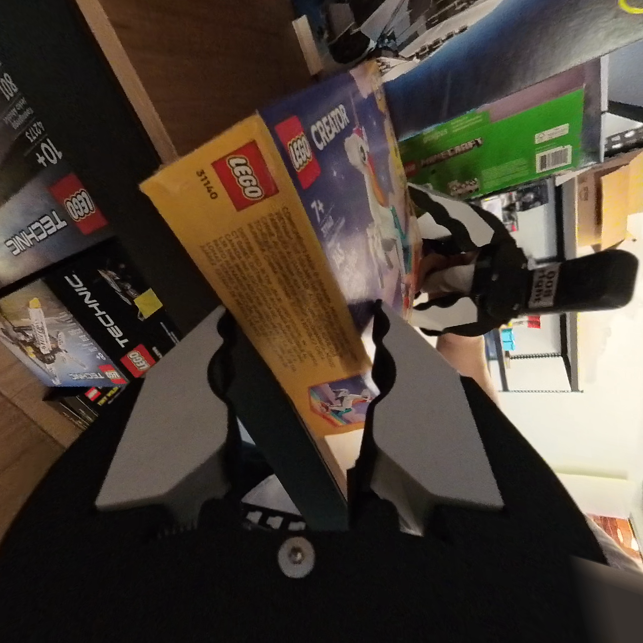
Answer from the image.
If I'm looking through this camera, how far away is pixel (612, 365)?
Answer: ~3.598 m
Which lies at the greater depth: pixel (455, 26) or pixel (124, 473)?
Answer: pixel (455, 26)
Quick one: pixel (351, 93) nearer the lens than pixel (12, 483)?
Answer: no
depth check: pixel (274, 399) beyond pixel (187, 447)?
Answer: yes
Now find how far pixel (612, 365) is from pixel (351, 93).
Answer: ~4.667 m
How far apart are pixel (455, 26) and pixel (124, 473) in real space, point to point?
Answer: ~0.286 m
